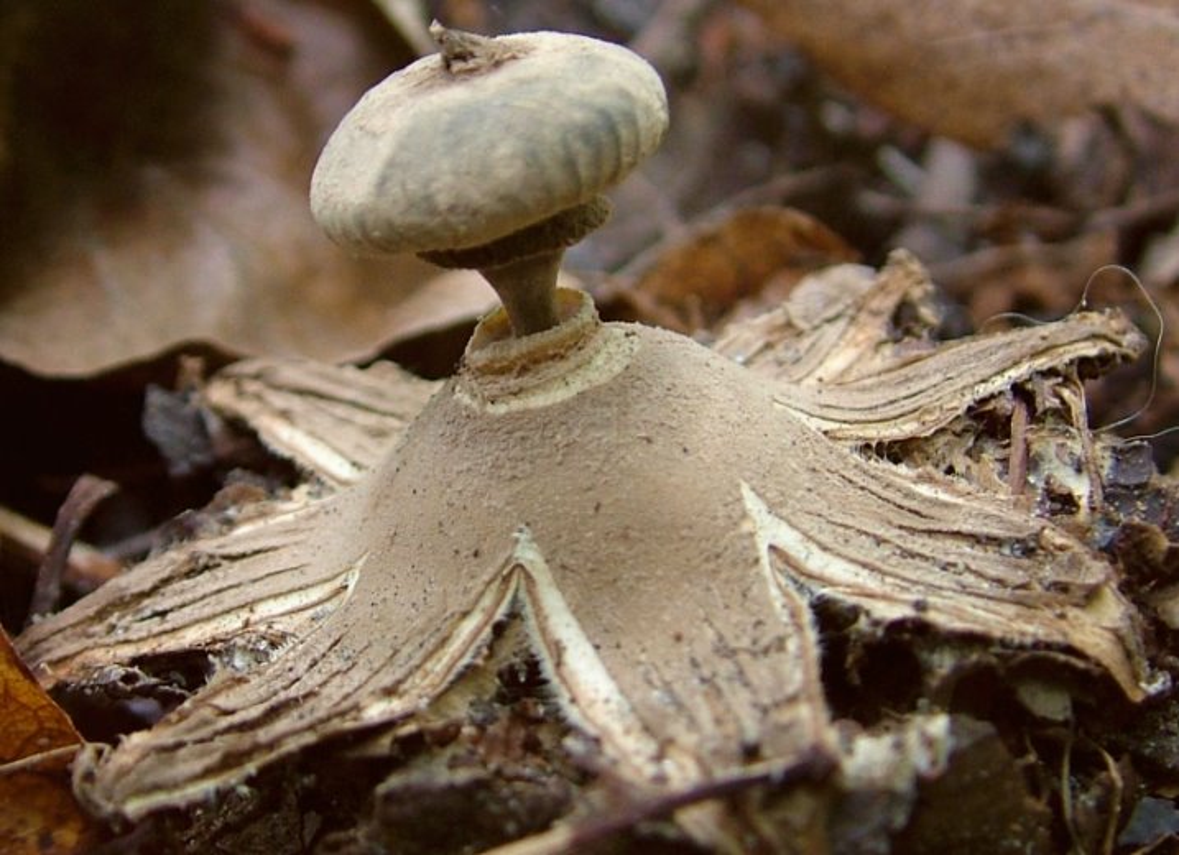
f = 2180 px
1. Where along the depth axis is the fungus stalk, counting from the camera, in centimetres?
10
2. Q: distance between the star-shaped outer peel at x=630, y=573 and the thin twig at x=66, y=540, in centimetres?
4
